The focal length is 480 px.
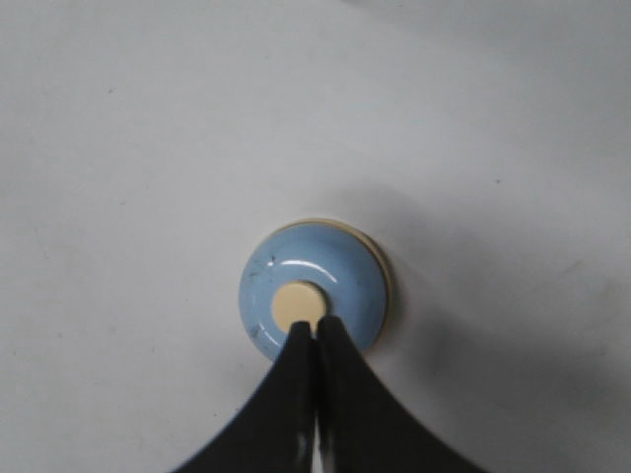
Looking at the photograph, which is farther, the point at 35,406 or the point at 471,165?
the point at 35,406

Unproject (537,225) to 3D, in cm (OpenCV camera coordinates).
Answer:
(8.6, 0.0, 19.2)

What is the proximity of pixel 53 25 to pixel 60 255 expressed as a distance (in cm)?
10.3

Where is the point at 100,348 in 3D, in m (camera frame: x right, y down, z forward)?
(-0.097, 0.054, 0.215)

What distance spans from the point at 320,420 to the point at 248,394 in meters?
0.118

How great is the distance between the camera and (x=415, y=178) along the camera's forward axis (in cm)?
19.7

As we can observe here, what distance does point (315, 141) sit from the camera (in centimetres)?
20.2

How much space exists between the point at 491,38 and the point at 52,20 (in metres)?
0.189

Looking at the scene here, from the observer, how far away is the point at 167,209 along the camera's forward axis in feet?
0.690

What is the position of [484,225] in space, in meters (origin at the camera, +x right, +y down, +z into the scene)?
(0.066, 0.000, 0.194)

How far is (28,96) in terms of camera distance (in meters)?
0.218

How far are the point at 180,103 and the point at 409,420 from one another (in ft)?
0.572

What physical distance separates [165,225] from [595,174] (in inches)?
6.95

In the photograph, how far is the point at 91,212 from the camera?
0.704 ft

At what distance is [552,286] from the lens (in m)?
0.191

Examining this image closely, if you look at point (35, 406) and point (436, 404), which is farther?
point (35, 406)

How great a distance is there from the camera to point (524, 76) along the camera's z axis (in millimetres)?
192

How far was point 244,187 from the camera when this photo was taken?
0.206 metres

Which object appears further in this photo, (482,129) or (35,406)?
(35,406)

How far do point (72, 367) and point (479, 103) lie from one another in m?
0.208

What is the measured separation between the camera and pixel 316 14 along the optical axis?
20.2 cm
